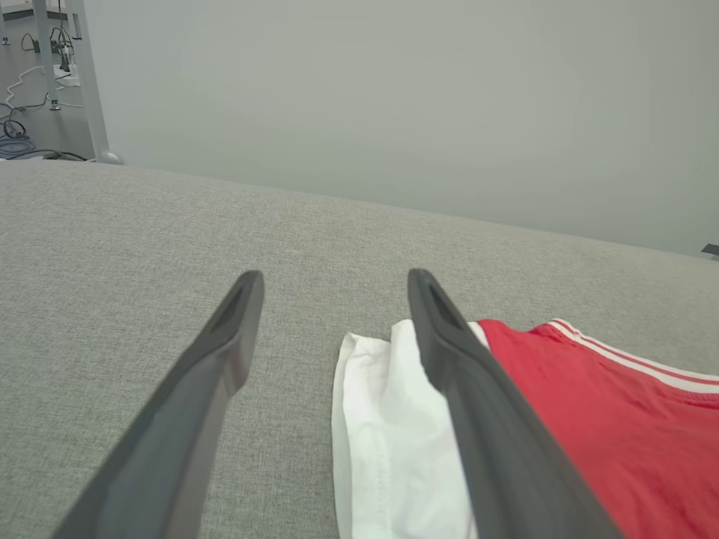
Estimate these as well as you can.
Input: Camera distance of the point at (x=444, y=510)?
A: 578 mm
B: 255 mm
C: 384 mm
D: 170 mm
Output: D: 170 mm
Input: Give an estimate of the distance between the point at (x=179, y=413) and the garment at (x=591, y=419).
A: 433 mm
B: 256 mm
Output: B: 256 mm
Input: If I drew a straight line from the point at (x=444, y=510) to the point at (x=111, y=240), how long would it be?
A: 281 mm
B: 110 mm
C: 176 mm
Output: A: 281 mm
Input: How far is the garment at (x=591, y=419) from me, looking through this camera?
A: 110 mm
B: 238 mm
Output: B: 238 mm
Input: Now determine: the point at (x=396, y=111) or the point at (x=608, y=471), which is farther from the camera?
A: the point at (x=608, y=471)
B: the point at (x=396, y=111)
Output: B: the point at (x=396, y=111)
Input: Which of the two, the point at (x=233, y=132) or the point at (x=111, y=240), is further from the camera?
A: the point at (x=111, y=240)
B: the point at (x=233, y=132)
Output: B: the point at (x=233, y=132)
